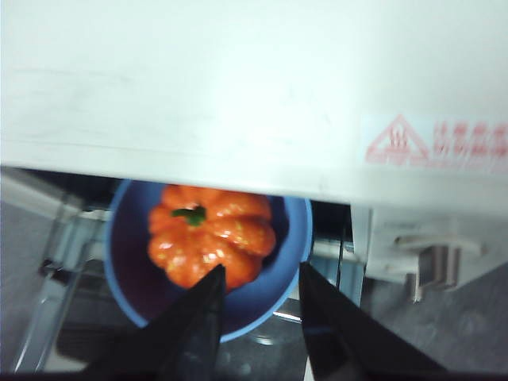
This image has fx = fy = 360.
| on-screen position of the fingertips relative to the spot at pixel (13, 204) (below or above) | below |
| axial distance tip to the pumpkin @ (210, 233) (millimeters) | 83 |
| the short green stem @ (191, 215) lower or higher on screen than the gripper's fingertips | higher |
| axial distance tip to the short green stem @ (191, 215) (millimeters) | 89 |
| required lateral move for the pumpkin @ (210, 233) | left |
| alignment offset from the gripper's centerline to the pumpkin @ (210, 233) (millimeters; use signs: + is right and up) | -30, -29 |
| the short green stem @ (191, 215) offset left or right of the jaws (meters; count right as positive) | -0.042 |
